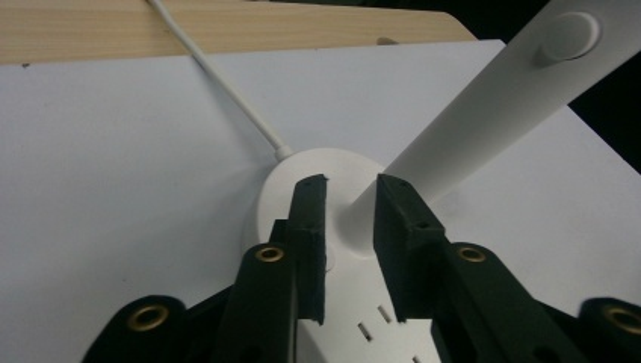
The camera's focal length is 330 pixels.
Operator: Can you tell how far the spot at (213, 315) is from the camera?
A. 6.5 cm B. 9.5 cm C. 13.9 cm
Robot: A.
Operator: The spot at (469, 251) or the spot at (129, 55): which one is nearer the camera?
A. the spot at (469, 251) B. the spot at (129, 55)
Robot: A.
Operator: The spot at (487, 280) from the spot at (213, 315), distance?
A. 8.6 cm B. 5.4 cm C. 13.8 cm D. 3.3 cm
Robot: B.
Operator: hey which is further back, the spot at (34, 223) or the spot at (487, 280)
A. the spot at (34, 223) B. the spot at (487, 280)
Robot: A.
